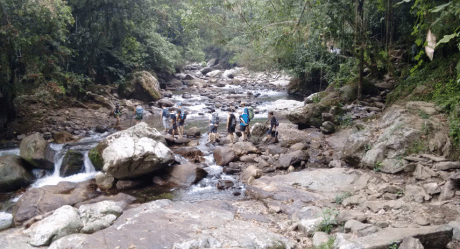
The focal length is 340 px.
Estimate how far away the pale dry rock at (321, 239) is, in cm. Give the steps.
Edge pixels: (311, 238), (329, 238)
True span ≈ 28.2 cm
Span in pixels = 329 - 311 = 18 px
Distance from the camera = focal length · true span / span in pixels = 340 · 28.2 / 18 = 532.7 cm
